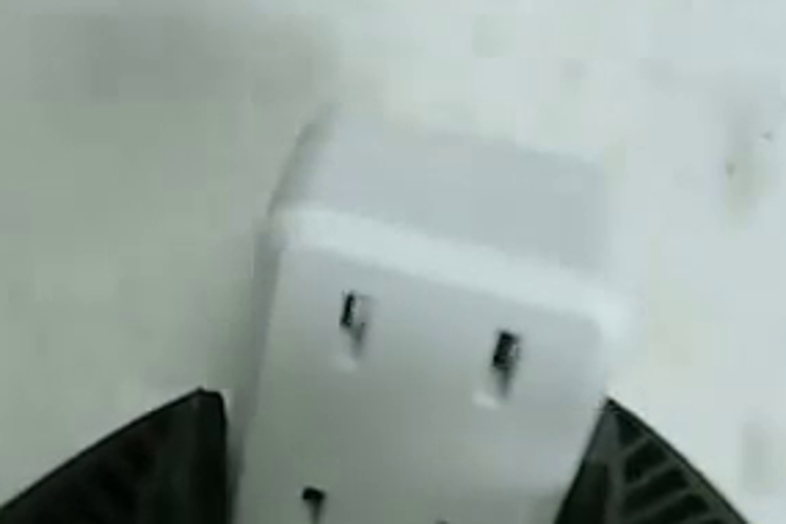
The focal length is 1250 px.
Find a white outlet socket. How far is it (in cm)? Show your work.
Position in the image: (426, 420)
Edges: (245, 358), (595, 422)
Span in the image = √((595 − 245)² + (422 − 358)²) = 356 px
Actual span ≈ 3.3 cm
Distance from the camera = focal length × actual span / span in the image = 1250 × 3.3 / 356 = 11.6 cm
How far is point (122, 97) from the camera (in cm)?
17.8
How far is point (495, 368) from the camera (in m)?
0.11
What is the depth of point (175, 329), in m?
0.19
